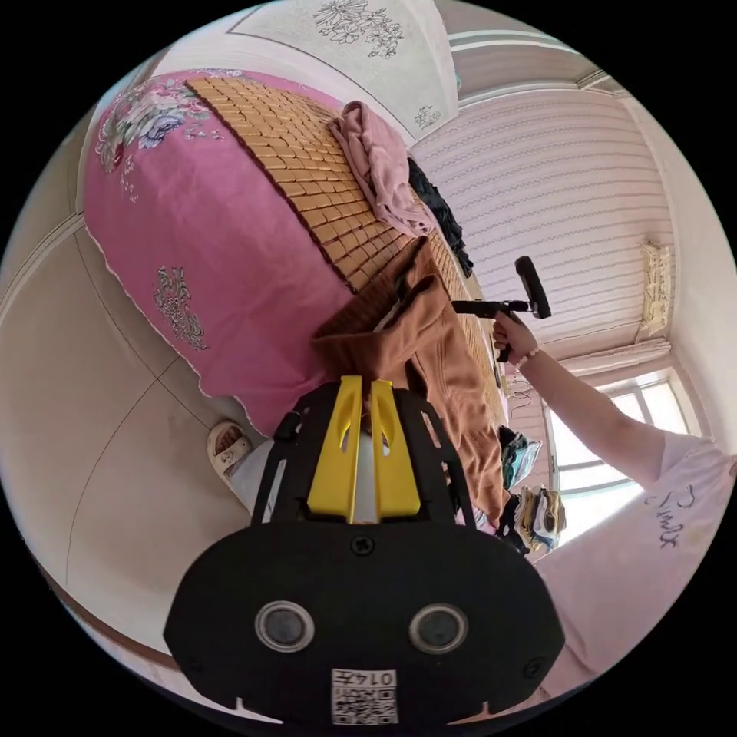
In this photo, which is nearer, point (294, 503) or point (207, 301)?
point (294, 503)

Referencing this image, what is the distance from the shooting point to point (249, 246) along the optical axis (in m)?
0.16

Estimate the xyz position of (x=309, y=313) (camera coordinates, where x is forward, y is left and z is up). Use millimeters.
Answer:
(212, 63, 64)

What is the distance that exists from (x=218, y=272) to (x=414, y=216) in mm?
454

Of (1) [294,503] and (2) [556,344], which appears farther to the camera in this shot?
(2) [556,344]

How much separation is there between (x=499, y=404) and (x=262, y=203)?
1.57 meters

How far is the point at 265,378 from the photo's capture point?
0.24 m

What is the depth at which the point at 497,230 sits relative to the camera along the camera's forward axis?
1530 millimetres

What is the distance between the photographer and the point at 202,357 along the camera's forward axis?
283 mm

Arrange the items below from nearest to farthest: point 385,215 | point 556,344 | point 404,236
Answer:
1. point 385,215
2. point 404,236
3. point 556,344

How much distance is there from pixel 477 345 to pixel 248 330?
1.00 metres

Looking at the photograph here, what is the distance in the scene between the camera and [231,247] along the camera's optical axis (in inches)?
6.08

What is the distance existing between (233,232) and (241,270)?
0.131 feet

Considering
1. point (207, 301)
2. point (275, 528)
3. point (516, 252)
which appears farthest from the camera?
point (516, 252)

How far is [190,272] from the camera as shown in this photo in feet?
0.52

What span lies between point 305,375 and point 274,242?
0.471ft

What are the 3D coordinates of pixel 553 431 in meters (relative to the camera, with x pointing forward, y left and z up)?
(1.775, -1.956, -0.586)

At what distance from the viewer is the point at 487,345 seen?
50.45 inches

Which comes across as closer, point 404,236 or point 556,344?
point 404,236

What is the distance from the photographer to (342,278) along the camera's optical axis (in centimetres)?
24.7

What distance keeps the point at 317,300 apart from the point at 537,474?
2440 millimetres

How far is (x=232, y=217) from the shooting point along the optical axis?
145 mm

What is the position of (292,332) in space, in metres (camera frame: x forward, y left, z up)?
(0.209, 0.079, 0.045)
